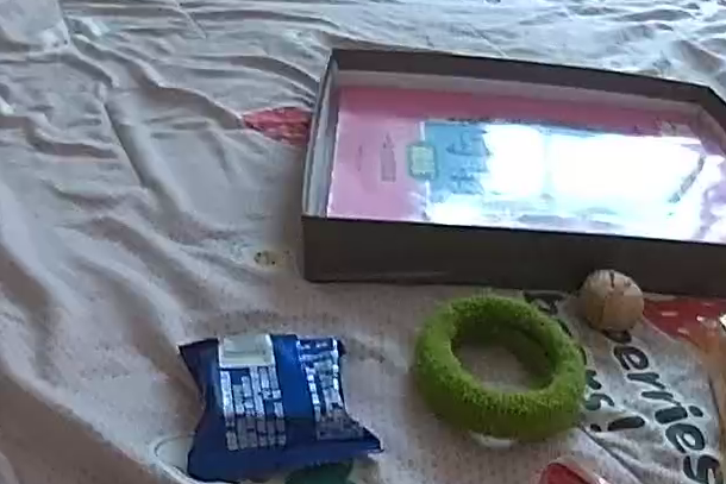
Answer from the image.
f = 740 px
For a robot that picked up the shallow dark box near (339, 247), which way would it carry it to reach the green fuzzy hair scrunchie, left or right in the frame?
right
The blue foil snack packet near (273, 393) needs to end up where the green fuzzy hair scrunchie near (538, 338) is; how far left/right, up/down and forward/back should it go by the camera's axes? (in inches) Count right and down and forward as positive.
[4.5, -0.8, 1.8]
Would the gripper, opening to 3.7 inches, be too small for the green fuzzy hair scrunchie?
Nope
can you tell me if the shallow dark box near (339, 247) is down or up from the green fuzzy hair scrunchie in the picture?
up
